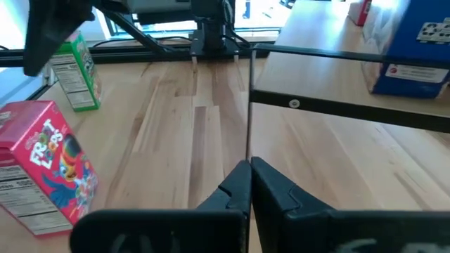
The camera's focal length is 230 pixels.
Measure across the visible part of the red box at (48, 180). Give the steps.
Real span ≈ 13.1 cm
Edges: (48, 101), (48, 232)
Span in the image = 232 - 101 = 131 px
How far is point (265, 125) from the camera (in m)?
0.380
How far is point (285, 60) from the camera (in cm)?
22.4
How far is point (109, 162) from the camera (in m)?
0.316
